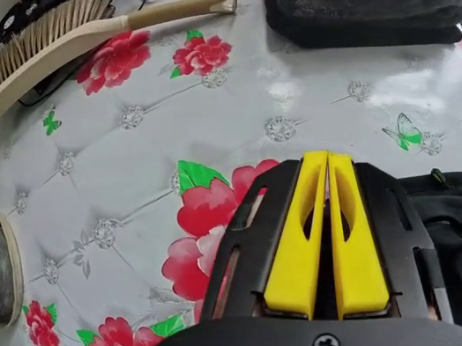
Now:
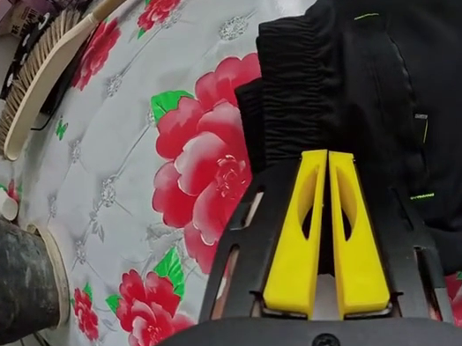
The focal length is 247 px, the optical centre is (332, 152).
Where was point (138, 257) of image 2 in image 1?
[133, 310]
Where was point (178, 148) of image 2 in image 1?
[204, 229]
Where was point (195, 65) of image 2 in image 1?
[235, 151]
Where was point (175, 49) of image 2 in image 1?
[214, 119]
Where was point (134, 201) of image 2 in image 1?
[139, 257]
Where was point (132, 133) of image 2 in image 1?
[149, 187]
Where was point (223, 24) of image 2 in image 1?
[271, 118]
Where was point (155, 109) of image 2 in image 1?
[182, 176]
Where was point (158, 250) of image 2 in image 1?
[160, 312]
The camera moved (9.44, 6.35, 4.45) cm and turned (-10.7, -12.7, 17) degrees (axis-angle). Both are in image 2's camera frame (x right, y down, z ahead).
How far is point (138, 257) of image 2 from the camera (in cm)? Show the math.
In image 1: (133, 310)
Lens distortion: too large to triangulate
Depth by eye ≈ 20.0 cm
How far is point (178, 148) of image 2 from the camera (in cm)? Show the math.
In image 1: (204, 229)
Lens distortion: too large to triangulate
Depth by eye ≈ 21.4 cm
